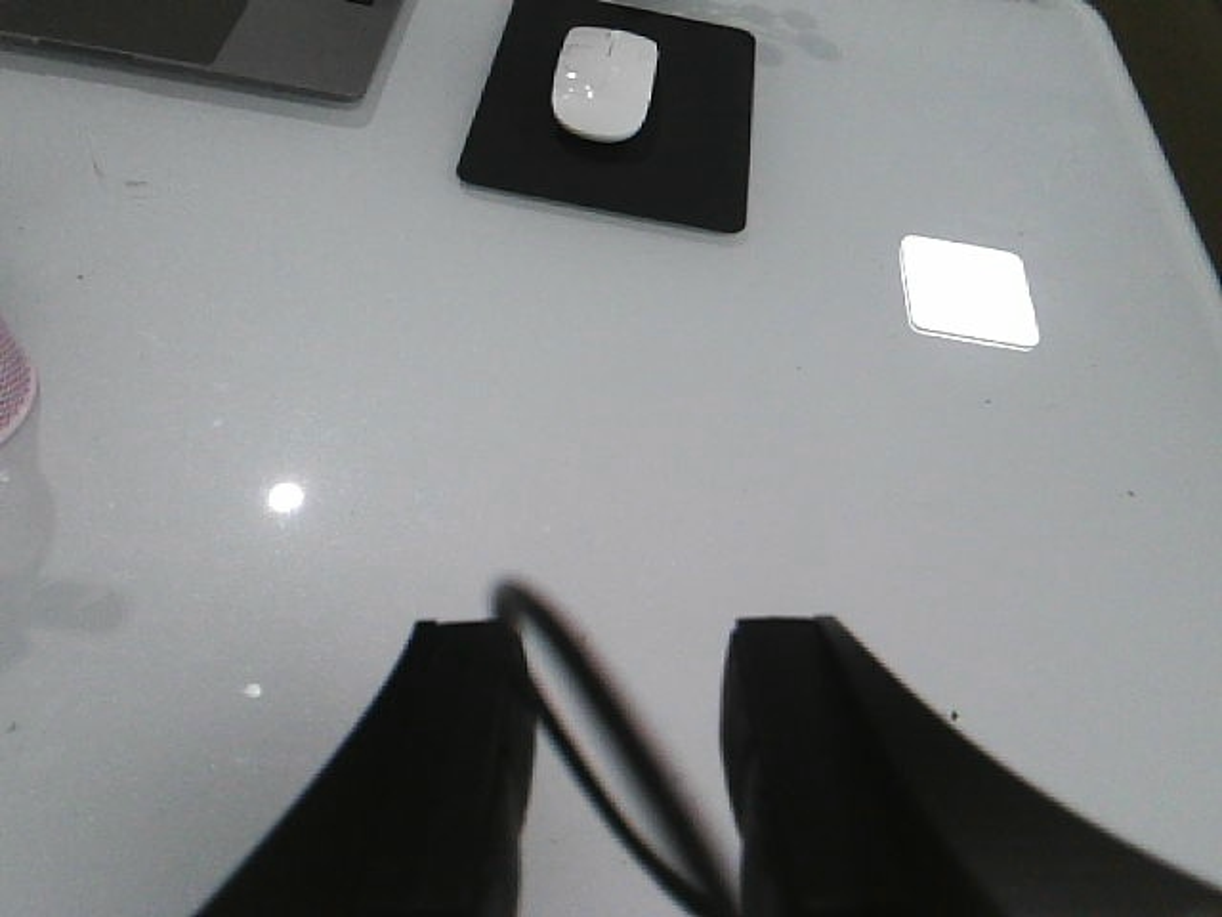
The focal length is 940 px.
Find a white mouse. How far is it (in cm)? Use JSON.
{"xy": [604, 65], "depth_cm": 56.6}
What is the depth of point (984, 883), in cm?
6.5
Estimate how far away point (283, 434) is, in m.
0.410
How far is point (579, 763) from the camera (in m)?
0.344
